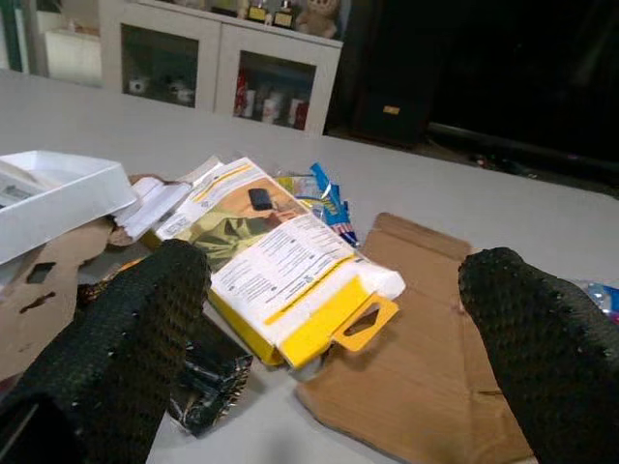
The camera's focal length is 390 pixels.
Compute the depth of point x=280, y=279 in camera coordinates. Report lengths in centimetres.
26.0 cm

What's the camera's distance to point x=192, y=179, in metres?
0.344 m

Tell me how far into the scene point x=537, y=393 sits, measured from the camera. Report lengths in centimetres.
7.3 cm

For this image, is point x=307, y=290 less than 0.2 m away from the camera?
No

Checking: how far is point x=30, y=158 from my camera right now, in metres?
0.363 m

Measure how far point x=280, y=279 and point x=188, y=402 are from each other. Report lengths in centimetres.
9.4 cm

